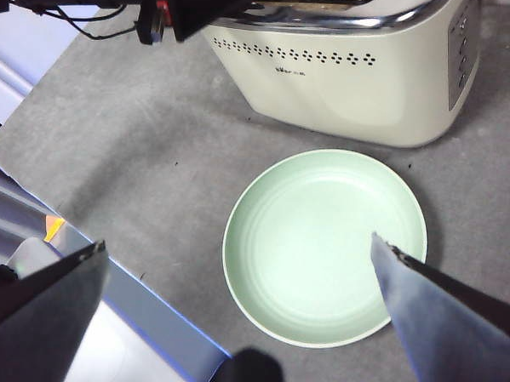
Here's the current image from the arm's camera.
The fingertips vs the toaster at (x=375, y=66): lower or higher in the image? lower
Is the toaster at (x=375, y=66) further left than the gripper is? nope
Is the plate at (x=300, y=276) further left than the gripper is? nope
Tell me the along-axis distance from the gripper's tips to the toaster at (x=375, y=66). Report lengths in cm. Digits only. 19.7
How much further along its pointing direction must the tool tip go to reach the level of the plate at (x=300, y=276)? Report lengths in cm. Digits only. 20.7
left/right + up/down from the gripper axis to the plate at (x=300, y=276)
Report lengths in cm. right by 5.7 / down by 16.0
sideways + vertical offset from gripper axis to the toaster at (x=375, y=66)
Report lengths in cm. right by 10.3 / up by 4.4
